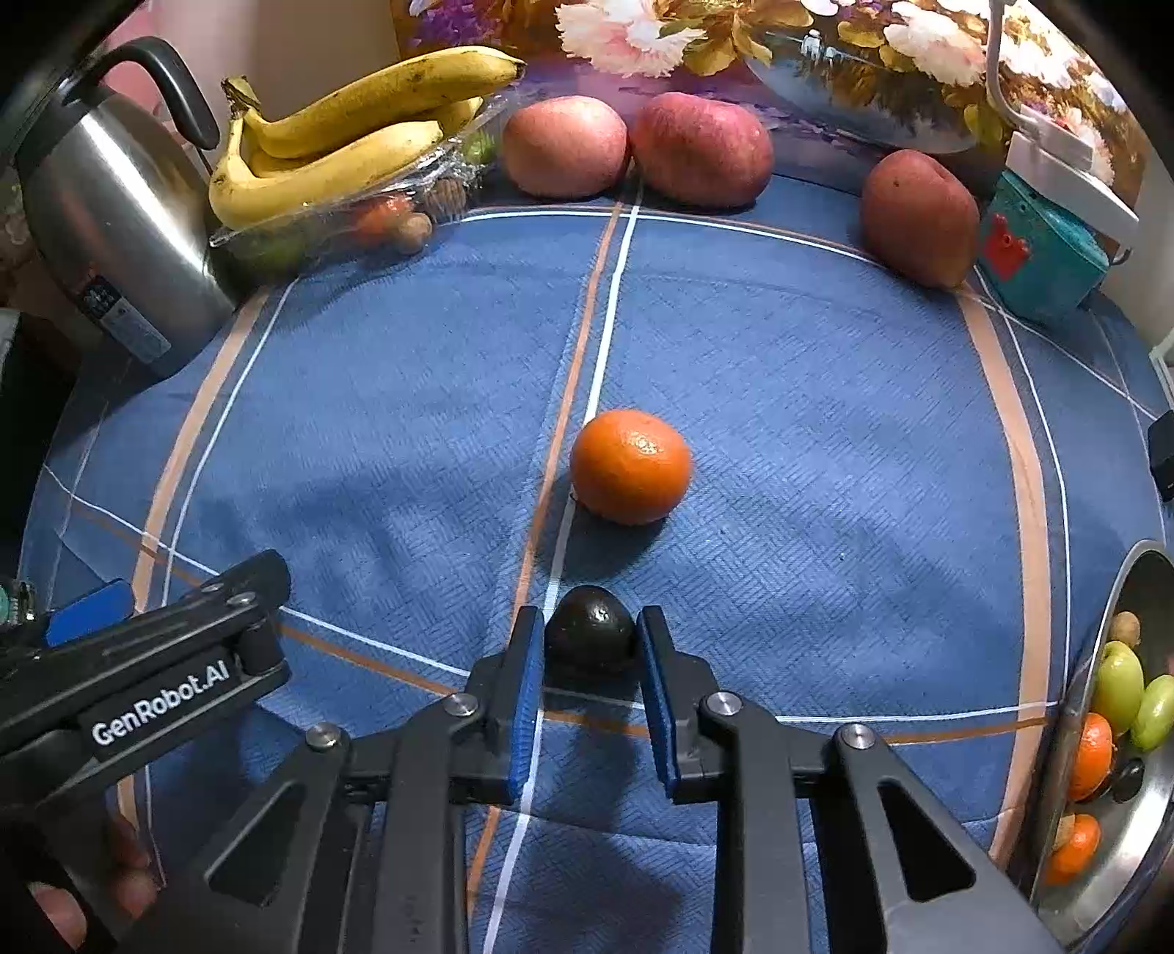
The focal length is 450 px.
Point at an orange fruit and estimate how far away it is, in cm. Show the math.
Position in the image: (629, 461)
Edges: (573, 446), (686, 488)
Apparent size = √((686 − 573)² + (488 − 446)²) = 121 px
Actual size ≈ 3.5 cm
Distance from the camera = focal length × actual size / apparent size = 450 × 3.5 / 121 = 13.0 cm
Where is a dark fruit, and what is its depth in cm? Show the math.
Position in the image: (588, 630)
Edges: (589, 585), (589, 670)
Apparent size = 670 − 585 = 85 px
Actual size ≈ 2.4 cm
Distance from the camera = focal length × actual size / apparent size = 450 × 2.4 / 85 = 12.7 cm
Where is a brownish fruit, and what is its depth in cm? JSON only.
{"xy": [698, 150], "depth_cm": 16.9}
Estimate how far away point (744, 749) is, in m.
0.064
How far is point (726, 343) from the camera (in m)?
0.168
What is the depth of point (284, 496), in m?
0.162
